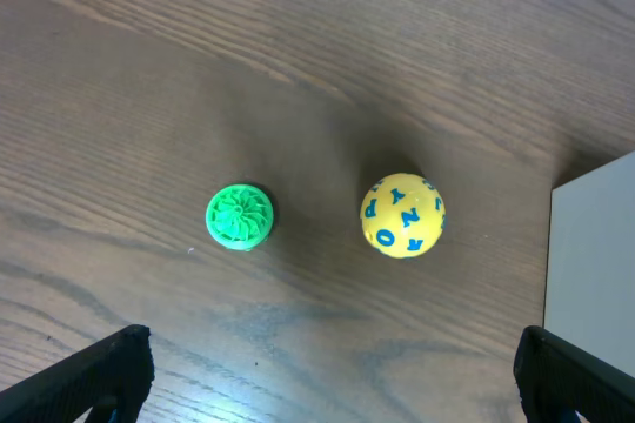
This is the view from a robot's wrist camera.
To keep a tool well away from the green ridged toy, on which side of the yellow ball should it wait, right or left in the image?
Right.

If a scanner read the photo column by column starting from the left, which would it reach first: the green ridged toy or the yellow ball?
The green ridged toy.

